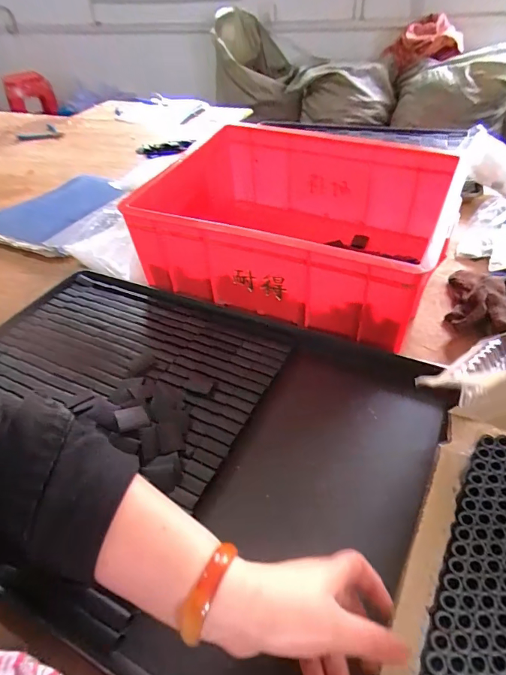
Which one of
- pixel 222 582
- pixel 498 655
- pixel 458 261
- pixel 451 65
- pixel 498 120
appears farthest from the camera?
pixel 498 120

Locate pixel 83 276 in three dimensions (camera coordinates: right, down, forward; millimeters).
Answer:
(-277, -100, 694)

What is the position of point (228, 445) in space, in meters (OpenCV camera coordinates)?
(-0.026, 0.114, 0.449)

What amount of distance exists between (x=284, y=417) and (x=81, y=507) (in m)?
0.244

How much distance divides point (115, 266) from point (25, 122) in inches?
44.24

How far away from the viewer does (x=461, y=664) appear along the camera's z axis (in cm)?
29.6

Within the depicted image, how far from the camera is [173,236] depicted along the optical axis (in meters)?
0.567

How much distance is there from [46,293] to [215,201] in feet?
1.136

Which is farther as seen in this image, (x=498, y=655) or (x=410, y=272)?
(x=410, y=272)

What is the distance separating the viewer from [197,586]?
269mm

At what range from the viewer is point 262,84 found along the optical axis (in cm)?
229.1

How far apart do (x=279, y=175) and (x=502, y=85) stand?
199.0 centimetres

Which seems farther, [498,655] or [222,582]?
[498,655]

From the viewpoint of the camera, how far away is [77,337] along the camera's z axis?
0.597 meters

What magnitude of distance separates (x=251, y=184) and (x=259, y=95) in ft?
6.467

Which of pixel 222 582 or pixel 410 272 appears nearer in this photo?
pixel 222 582

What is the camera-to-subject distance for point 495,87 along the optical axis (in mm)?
2104

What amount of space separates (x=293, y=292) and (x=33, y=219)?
2.121 ft

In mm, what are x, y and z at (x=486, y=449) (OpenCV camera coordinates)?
(227, 108, 413)

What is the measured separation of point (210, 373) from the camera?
1.726 ft

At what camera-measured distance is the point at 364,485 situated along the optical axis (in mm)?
418

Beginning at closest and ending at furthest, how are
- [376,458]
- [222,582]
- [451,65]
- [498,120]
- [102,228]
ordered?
[222,582]
[376,458]
[102,228]
[451,65]
[498,120]

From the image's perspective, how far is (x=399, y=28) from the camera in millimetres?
2218
